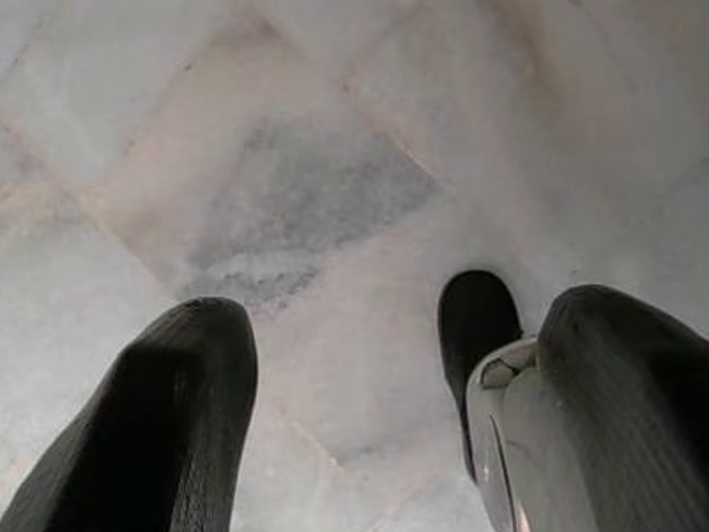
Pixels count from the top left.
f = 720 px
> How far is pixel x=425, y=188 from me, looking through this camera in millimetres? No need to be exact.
665 mm
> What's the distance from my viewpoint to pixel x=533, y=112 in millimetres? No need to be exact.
656 mm
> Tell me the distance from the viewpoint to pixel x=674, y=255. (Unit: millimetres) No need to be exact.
645 mm
